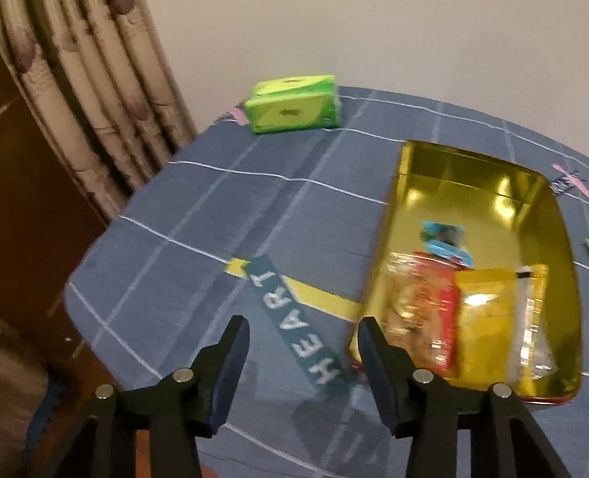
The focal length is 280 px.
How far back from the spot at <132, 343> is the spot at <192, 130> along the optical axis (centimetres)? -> Around 61.7 cm, I think.
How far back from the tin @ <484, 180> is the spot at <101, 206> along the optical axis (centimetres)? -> Around 39.9 cm, I think.
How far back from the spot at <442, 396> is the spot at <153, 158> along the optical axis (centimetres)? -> Around 70.9 cm, I think.
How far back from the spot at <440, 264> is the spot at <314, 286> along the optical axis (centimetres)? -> Around 3.5 cm, I think.
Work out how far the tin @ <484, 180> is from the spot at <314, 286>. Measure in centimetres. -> That's roughly 22.4 cm.
